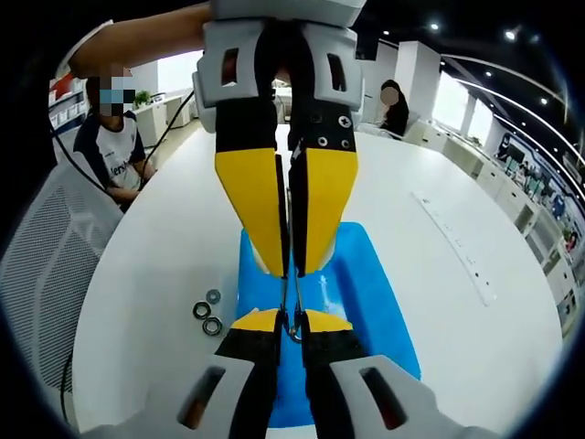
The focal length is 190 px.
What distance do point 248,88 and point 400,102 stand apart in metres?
2.238

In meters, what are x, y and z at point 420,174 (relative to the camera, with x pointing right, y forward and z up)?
(0.369, 0.469, 0.144)

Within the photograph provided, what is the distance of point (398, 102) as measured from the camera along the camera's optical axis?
154.2 cm

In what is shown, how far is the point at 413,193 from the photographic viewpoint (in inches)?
14.68

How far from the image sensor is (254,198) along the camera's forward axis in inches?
2.50

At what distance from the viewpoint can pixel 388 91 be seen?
58.97 inches

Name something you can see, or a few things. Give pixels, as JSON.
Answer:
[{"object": "tweezers", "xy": [298, 294]}]

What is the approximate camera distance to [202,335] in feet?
0.463

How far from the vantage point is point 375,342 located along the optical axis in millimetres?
138

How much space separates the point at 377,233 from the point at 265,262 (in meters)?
0.237

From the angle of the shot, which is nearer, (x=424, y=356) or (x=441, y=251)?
(x=424, y=356)

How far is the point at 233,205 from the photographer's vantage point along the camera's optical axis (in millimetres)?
63

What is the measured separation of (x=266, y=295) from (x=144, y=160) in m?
0.900

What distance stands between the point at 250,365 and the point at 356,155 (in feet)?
0.286

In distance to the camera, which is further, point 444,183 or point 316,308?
point 444,183

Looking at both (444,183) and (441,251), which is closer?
(441,251)

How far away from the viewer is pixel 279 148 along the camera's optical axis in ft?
1.515

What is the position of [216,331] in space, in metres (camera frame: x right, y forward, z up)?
(-0.071, 0.146, -0.099)
